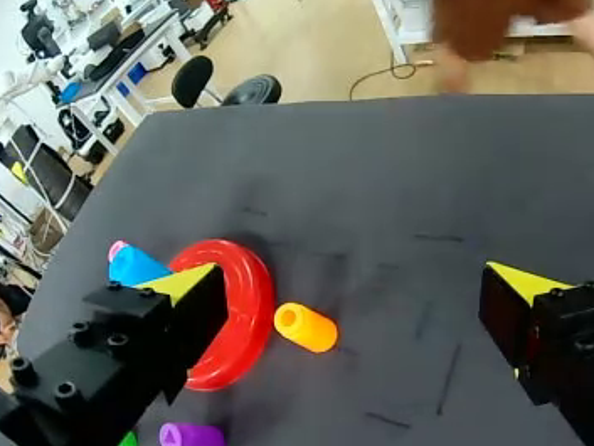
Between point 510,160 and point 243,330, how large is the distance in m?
0.295

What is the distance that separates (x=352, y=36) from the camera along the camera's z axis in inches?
76.71

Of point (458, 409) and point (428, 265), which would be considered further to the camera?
point (428, 265)

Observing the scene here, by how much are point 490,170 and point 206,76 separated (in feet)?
4.530

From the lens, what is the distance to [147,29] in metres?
1.538

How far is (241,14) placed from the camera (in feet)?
11.124

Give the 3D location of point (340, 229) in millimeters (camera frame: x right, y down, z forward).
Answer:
(43, 7, 353)

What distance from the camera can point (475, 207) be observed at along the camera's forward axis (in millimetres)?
284

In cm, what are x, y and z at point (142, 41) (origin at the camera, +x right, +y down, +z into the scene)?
(-81.6, -83.8, 149.1)

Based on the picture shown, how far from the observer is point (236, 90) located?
4.831 feet

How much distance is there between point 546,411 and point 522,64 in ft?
4.943

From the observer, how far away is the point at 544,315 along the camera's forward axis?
64 mm

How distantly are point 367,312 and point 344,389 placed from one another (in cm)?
7.1

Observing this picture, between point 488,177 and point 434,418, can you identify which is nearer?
point 434,418

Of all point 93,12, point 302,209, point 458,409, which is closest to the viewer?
point 458,409

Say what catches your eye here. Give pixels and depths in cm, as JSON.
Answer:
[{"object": "orange cylinder", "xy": [305, 327], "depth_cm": 26.5}]

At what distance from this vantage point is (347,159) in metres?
0.399

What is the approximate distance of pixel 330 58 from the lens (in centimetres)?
193.2
